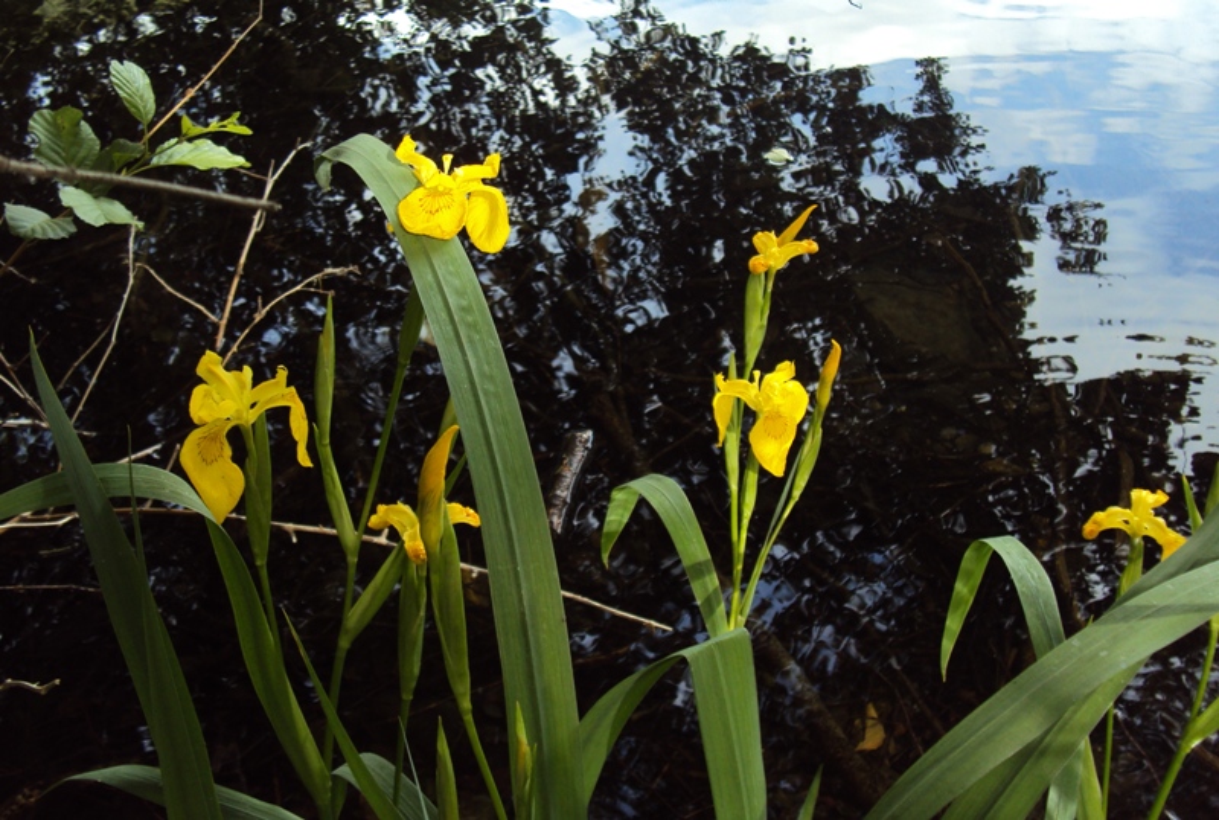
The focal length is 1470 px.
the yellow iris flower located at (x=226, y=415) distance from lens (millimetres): 753
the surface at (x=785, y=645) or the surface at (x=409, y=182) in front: surface at (x=409, y=182)
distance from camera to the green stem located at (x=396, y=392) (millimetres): 774
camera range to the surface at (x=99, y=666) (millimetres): 1099
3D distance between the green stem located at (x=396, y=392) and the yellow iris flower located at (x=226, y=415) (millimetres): 88
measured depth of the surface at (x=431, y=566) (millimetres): 726
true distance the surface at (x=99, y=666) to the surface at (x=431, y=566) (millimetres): 488
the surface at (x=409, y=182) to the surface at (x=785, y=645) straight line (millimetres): 523
